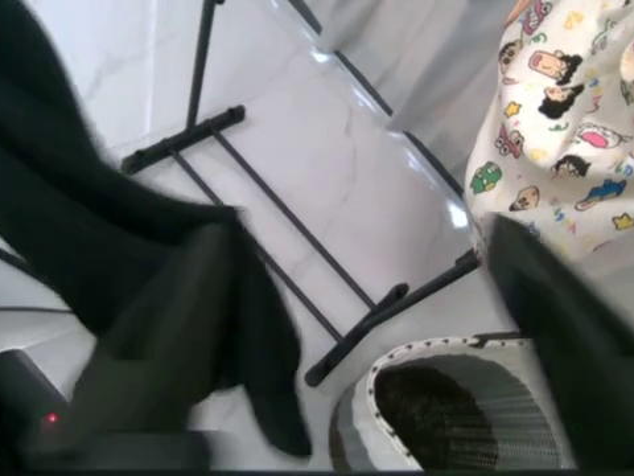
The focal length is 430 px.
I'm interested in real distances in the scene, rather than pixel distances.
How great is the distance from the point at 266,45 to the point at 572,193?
4.233ft

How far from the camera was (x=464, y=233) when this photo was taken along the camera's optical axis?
1435 millimetres

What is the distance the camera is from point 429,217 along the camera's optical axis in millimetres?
1410

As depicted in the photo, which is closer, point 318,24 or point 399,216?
point 399,216

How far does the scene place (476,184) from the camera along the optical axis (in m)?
0.596

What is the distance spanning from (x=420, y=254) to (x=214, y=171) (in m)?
0.667

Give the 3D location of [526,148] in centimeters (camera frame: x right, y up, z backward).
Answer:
(24.6, 10.5, -49.6)

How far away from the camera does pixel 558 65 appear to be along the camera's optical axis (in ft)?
1.633

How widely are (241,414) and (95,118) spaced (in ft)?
2.768

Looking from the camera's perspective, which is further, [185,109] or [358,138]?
[358,138]

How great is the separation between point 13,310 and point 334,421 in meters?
0.685

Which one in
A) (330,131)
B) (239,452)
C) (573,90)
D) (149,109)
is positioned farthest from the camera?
(330,131)

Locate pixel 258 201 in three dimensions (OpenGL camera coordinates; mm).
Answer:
(-166, 102, -1206)

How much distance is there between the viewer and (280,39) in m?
1.525

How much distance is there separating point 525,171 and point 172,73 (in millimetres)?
1117

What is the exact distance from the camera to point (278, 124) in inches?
53.19

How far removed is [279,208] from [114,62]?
2.089ft

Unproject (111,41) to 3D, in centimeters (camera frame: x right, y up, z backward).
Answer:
(-60.7, 58.0, -126.0)

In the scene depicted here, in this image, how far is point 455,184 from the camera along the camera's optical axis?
1.477 m

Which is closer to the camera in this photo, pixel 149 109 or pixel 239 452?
pixel 239 452

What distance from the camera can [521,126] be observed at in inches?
20.02

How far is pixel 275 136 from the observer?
4.355ft

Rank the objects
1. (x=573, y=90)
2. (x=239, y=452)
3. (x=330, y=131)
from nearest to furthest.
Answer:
(x=573, y=90) < (x=239, y=452) < (x=330, y=131)
